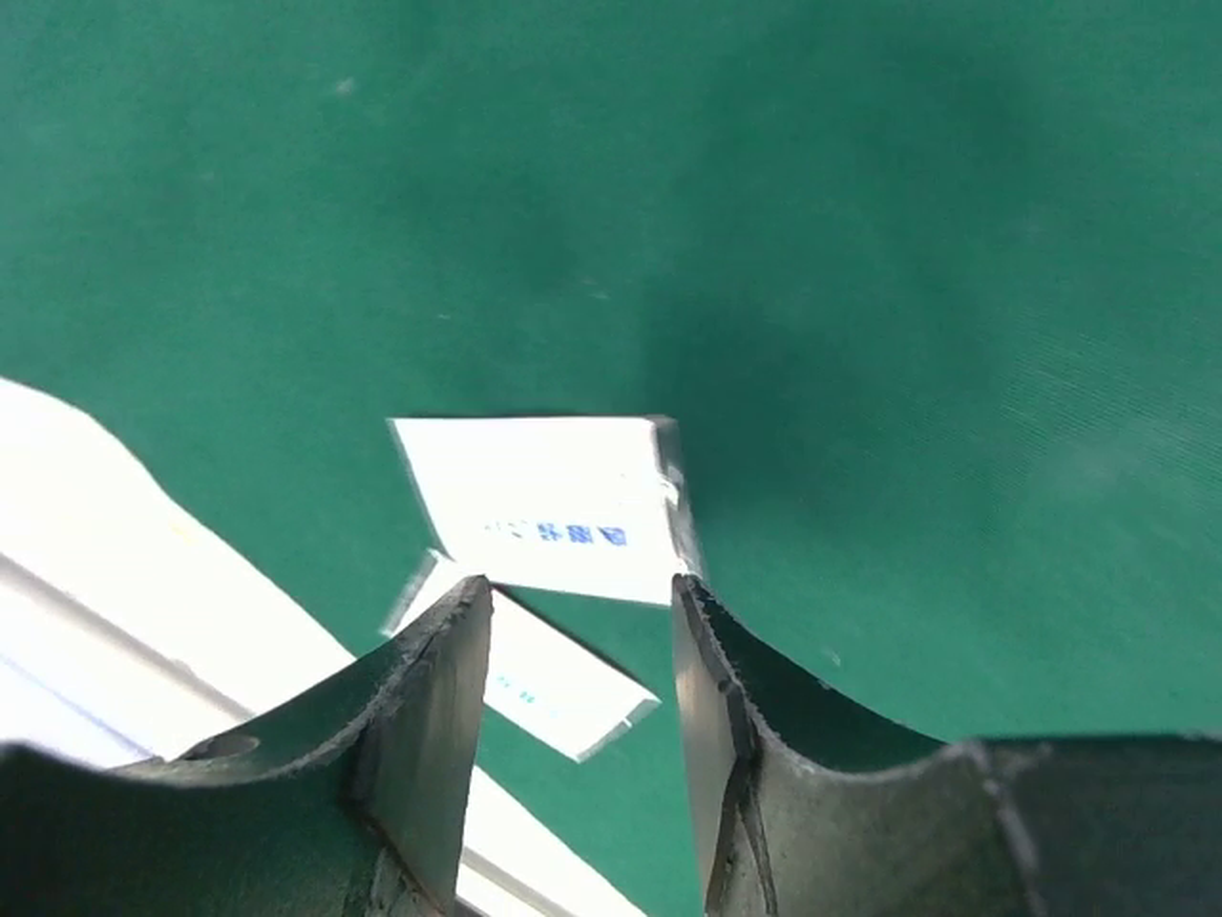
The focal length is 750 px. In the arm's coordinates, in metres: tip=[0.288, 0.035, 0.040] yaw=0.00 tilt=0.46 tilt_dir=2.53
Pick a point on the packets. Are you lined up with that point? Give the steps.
Packets: at (545, 501)
Going straight down, the gripper lands at: (625, 518)
Offset right in the image ≈ -0.020 m
Offset up in the image ≈ -0.001 m
Image right, in the arm's axes = (cos(yaw), sin(yaw)) = (cos(0.00), sin(0.00)) = (1.000, 0.000)
Image up, in the arm's axes = (-sin(yaw), cos(yaw)) = (0.000, 1.000)
Move = offset right · image right + offset up · image up = -0.020 · (1.000, 0.000) + (-0.001) · (0.000, 1.000) = (-0.020, -0.001) m
Target = tip + move = (0.288, 0.035) + (-0.020, -0.001) = (0.268, 0.034) m
Distance to move = √((-0.020)² + (-0.001)²) = 0.02002 m
Lined up (within 0.02 m)? 0.02002 ≥ 0.02, so no
